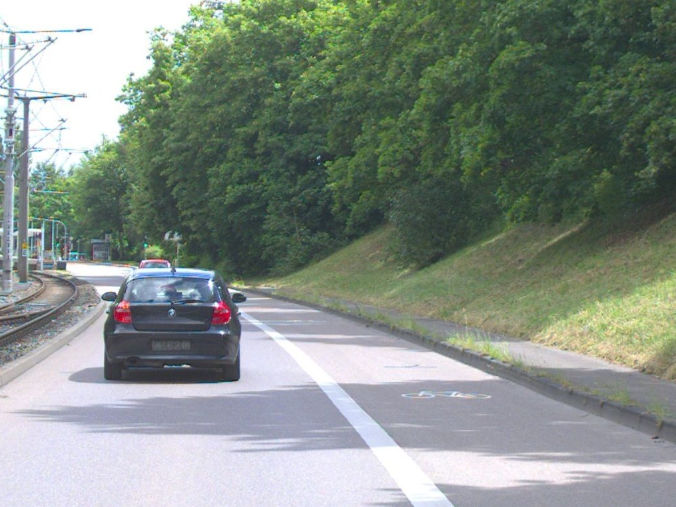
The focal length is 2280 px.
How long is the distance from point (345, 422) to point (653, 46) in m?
30.0

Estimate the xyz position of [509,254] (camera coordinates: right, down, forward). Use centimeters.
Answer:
(479, 3, 6411)

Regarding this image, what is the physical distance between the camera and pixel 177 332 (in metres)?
27.5

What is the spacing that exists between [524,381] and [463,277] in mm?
34906

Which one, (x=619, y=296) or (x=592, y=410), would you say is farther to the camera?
(x=619, y=296)

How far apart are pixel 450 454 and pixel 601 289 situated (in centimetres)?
2591

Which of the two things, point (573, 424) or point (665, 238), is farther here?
point (665, 238)

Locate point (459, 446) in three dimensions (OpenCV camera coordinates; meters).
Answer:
(1.01, 1.58, 18.88)

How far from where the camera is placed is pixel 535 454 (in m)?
18.1

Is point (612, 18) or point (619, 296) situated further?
point (612, 18)

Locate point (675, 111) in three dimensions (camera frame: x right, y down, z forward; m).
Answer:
(6.54, -2.73, 44.48)

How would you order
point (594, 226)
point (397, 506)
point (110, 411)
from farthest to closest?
point (594, 226)
point (110, 411)
point (397, 506)

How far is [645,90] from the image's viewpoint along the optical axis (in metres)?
46.0

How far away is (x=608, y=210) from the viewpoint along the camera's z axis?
193ft

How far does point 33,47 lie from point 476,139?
12.9m

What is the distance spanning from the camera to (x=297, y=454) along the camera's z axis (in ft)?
58.9

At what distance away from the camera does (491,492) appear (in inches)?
592

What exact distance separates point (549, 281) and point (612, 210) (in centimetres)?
367

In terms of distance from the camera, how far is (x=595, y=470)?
54.6ft

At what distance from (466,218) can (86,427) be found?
5291 cm

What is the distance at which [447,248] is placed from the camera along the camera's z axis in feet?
241

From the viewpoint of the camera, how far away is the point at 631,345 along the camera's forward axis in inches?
1257

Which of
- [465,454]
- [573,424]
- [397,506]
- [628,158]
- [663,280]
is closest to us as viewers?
[397,506]
